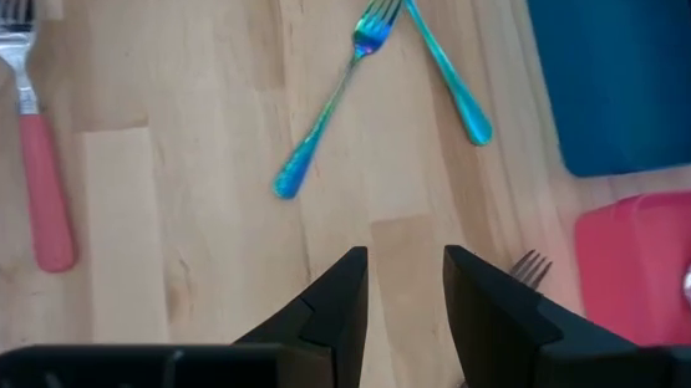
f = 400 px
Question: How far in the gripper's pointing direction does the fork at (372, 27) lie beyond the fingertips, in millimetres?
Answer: 234 mm.

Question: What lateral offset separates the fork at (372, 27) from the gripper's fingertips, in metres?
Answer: Left 0.011 m.

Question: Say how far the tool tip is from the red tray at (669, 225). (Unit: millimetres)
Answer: 332 mm.

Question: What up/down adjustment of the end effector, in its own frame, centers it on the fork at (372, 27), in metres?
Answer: Up 0.065 m.

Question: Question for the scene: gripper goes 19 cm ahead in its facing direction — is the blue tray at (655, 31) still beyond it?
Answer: Yes.

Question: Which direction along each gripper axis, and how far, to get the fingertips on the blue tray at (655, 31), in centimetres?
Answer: Right 24.9 cm; up 6.5 cm; forward 30.1 cm.

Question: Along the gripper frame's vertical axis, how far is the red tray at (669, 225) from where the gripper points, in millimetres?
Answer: Down 90 mm.

